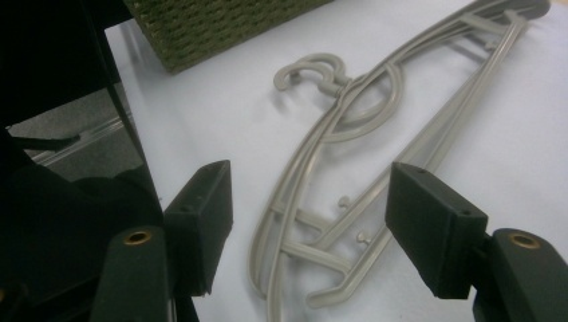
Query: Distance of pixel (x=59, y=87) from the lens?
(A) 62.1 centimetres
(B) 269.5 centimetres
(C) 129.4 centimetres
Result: (C) 129.4 centimetres
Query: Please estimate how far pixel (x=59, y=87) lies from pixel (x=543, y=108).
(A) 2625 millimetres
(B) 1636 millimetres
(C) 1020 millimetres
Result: (B) 1636 millimetres
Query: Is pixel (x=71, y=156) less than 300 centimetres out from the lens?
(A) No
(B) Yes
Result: (B) Yes
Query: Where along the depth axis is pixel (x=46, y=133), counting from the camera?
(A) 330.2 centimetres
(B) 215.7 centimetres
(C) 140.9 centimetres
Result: (C) 140.9 centimetres
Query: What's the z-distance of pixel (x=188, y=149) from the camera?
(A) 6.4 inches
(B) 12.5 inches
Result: (B) 12.5 inches
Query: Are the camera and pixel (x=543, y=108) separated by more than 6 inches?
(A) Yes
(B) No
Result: (A) Yes
